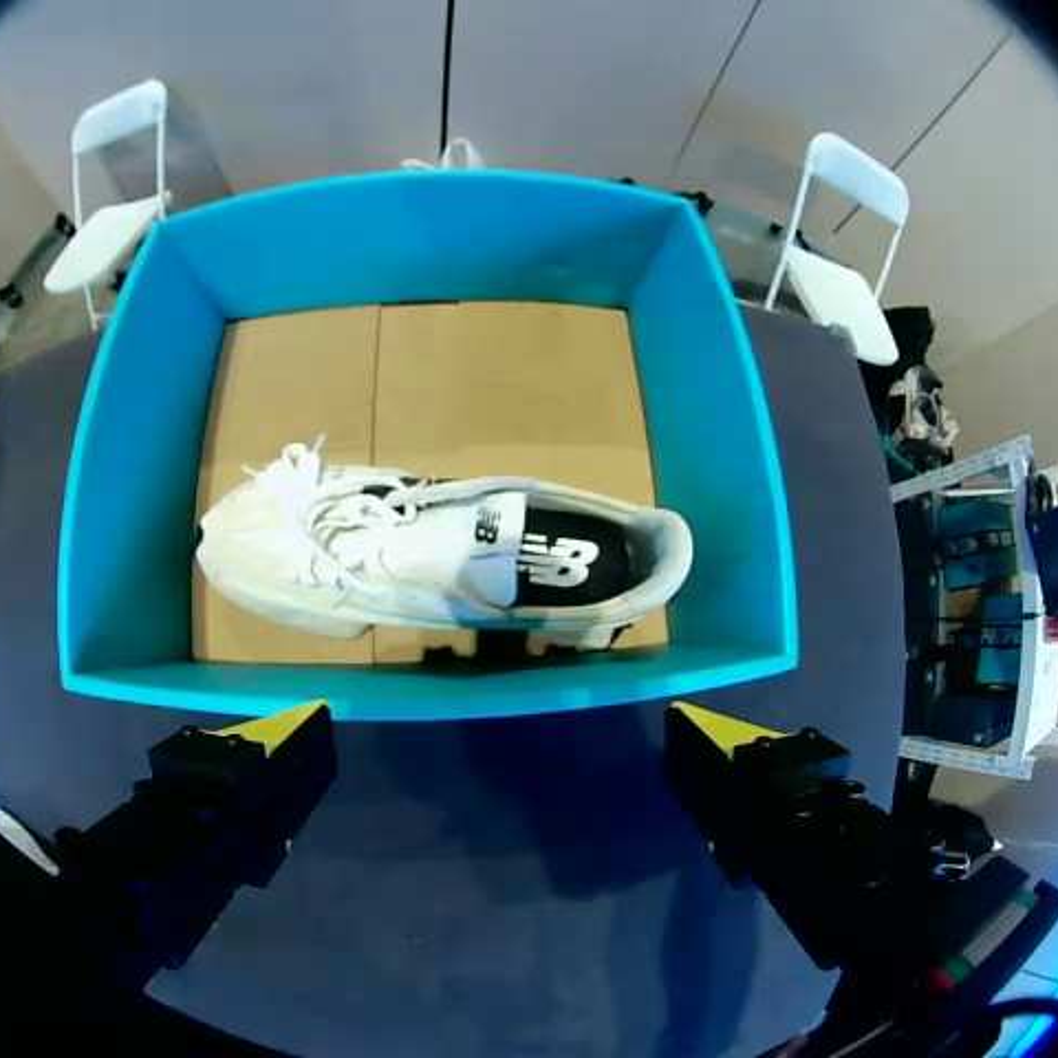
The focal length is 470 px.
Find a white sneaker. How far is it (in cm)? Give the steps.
Pixel: (340, 552)
Edges: (433, 627), (455, 481)
Span in the image = √((455 - 433)² + (627 - 481)²) = 148 px
True span ≈ 7.1 cm
Depth = focal length × true span / span in the image = 470 × 7.1 / 148 = 22.5 cm
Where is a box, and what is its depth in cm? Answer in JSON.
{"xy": [389, 236], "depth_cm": 26.6}
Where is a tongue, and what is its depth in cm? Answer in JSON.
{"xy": [457, 545], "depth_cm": 21.1}
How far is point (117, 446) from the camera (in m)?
0.20
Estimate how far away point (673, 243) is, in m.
0.26
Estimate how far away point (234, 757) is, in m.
0.07
